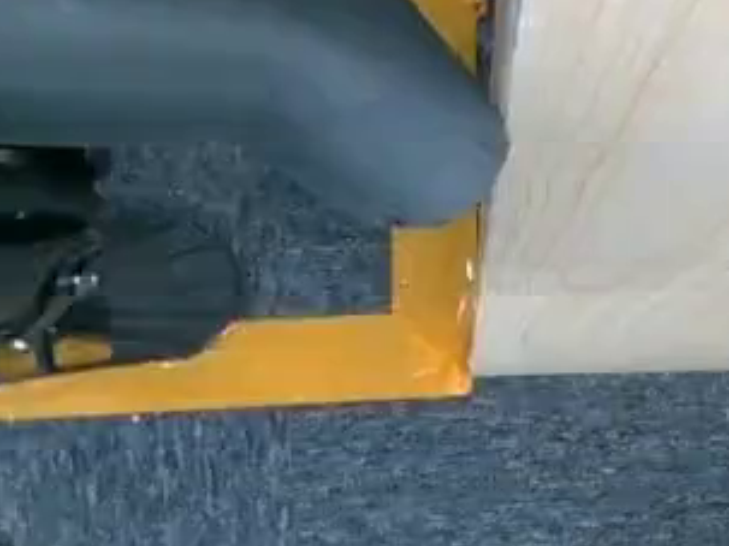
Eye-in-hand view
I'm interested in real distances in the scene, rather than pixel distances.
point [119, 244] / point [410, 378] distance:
0.206 m
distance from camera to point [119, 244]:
0.704 m
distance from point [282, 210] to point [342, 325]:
0.085 m
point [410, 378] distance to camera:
0.677 m
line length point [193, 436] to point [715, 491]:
0.342 m
